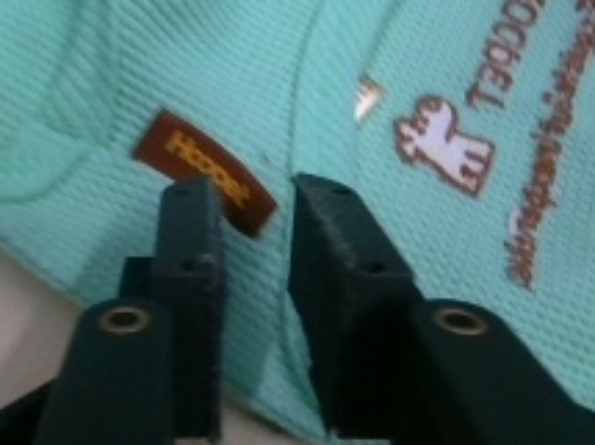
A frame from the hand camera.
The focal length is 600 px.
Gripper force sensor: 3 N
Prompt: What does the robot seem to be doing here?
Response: It seems to be handling or about to grasp a piece of teal fabric, perhaps a garment.

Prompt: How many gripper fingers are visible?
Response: Two

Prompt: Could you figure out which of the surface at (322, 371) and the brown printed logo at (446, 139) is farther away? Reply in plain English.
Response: Of the pair the surface at (322, 371) and the brown printed logo at (446, 139), the one farther out is the brown printed logo at (446, 139).

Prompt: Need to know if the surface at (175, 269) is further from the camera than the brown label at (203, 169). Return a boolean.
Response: false

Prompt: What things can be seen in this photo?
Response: A teal textured fabric item with a brown label, an animal design and brown lettering, a pale surface, and two dark gripper fingers.

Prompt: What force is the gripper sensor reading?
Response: 3 N

